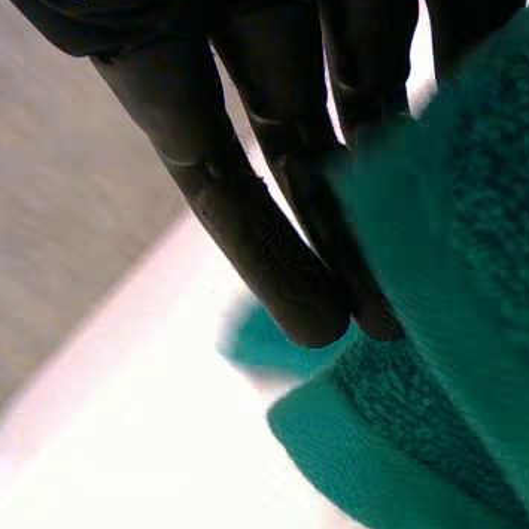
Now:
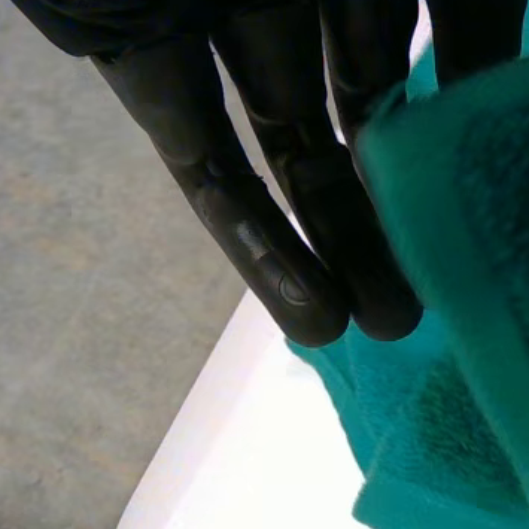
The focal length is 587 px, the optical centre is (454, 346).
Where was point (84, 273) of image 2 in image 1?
[12, 152]
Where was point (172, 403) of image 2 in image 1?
[84, 305]
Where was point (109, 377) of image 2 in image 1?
[21, 266]
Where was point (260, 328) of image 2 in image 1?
[192, 261]
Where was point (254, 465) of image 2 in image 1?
[155, 408]
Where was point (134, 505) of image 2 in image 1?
[24, 401]
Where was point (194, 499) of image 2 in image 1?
[88, 420]
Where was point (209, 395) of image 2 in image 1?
[125, 312]
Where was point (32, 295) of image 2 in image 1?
out of view
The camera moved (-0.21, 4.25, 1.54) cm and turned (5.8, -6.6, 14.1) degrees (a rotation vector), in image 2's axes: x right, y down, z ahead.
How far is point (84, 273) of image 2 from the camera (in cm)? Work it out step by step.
Match in image 1: (12, 152)
Lens distortion: too large to triangulate
Depth ≈ 52.7 cm
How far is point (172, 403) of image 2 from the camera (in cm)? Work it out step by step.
Match in image 1: (84, 305)
Lens distortion: small
With the camera's turn undone = (84, 305) rotated by (-5.8, 6.6, -14.1) degrees = (178, 443)
Disparity in y = 443 − 403 = 40 px
Pixels from centre = 443 − 346 = 97 px
Depth = (focal length × move down − pixels from centre × move ahead) / disparity = (587 × 4.25 − 97 × 1.54) / 40 = (2494.75 − 149.38) / 40 = 2345.37 / 40 = 58.6 cm
